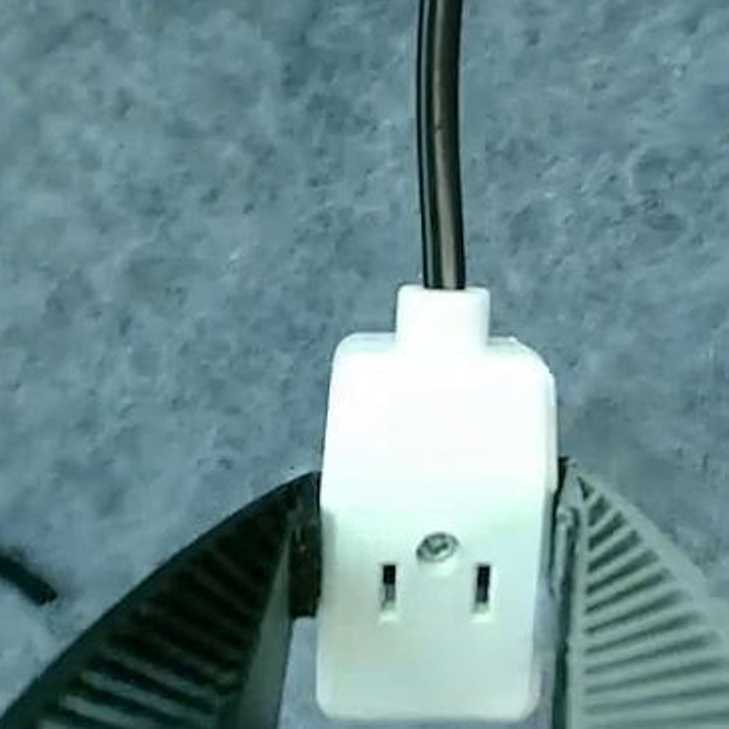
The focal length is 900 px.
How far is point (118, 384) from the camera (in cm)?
16.5
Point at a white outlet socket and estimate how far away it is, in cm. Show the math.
Position in the image: (440, 404)
Edges: (322, 501), (547, 508)
Span in pixels = sqrt((547 - 322)^2 + (508 - 501)^2) = 225 px
Actual span: about 3.0 cm
Distance from the camera = focal length * actual span / span in pixels = 900 * 3.0 / 225 = 12.0 cm
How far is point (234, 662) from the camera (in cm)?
9.4
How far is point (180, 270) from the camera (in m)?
0.16
